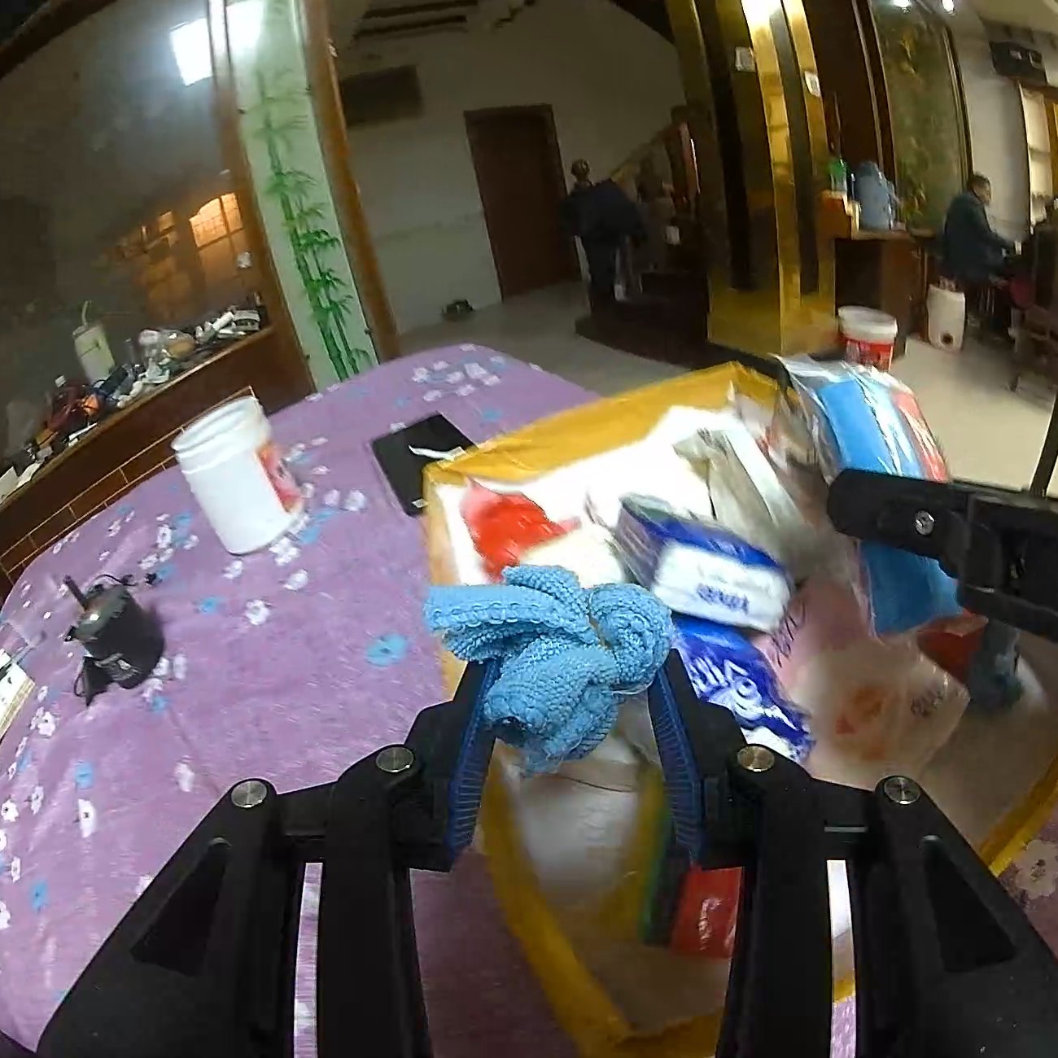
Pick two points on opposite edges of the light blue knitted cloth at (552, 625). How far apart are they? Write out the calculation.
Real span ≈ 4.2 cm
Edge pixels: (518, 567), (612, 725)
Apparent span = sqrt((612 - 518)^2 + (725 - 567)^2) = 184 px
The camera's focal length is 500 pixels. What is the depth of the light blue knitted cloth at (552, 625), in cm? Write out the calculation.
Depth = focal length * real span / apparent span = 500 * 4.2 / 184 = 11.4 cm
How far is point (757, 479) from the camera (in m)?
0.221
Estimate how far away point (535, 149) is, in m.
3.918
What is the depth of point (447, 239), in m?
4.000
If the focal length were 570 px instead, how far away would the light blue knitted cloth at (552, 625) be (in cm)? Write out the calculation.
Depth = focal length * real span / apparent span = 570 * 4.2 / 184 = 13.0 cm
